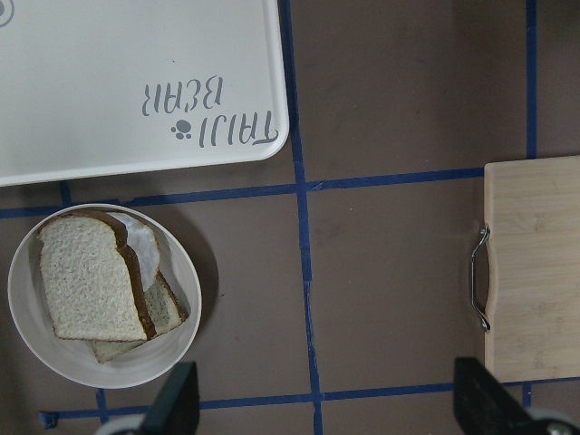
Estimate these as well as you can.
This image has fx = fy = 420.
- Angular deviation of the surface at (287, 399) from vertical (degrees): 90°
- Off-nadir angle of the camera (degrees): 10°
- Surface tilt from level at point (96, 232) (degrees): 15°
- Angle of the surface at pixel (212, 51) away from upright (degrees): 90°
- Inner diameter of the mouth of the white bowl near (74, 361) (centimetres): 19 cm
